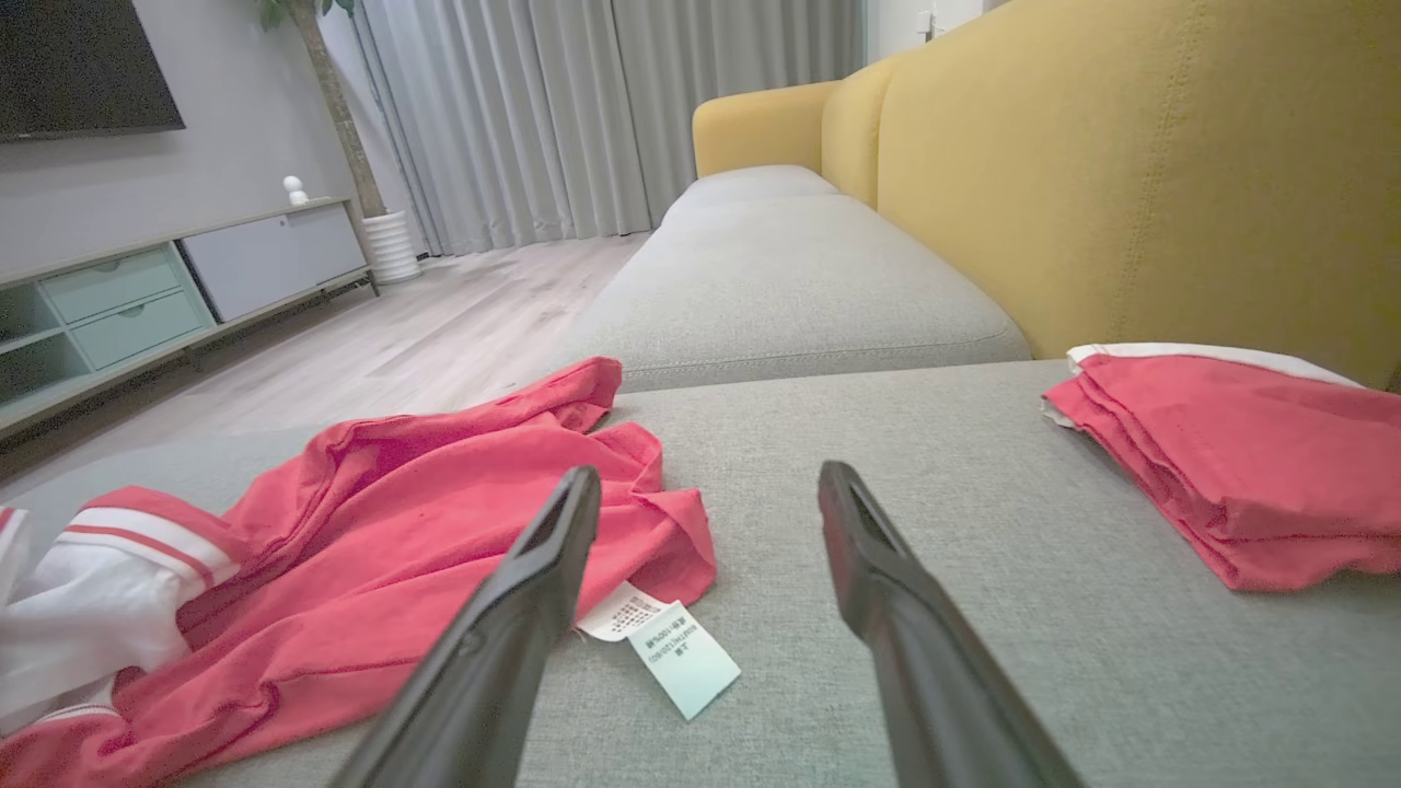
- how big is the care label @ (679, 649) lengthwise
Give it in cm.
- About 3.4 cm
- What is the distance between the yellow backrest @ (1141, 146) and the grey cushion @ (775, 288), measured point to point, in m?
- About 0.359 m
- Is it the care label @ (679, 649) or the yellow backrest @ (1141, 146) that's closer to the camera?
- The care label
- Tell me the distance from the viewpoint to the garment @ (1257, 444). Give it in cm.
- About 20.9 cm
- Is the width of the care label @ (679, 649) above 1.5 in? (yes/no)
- No
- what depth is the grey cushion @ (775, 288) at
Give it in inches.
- About 25.7 in
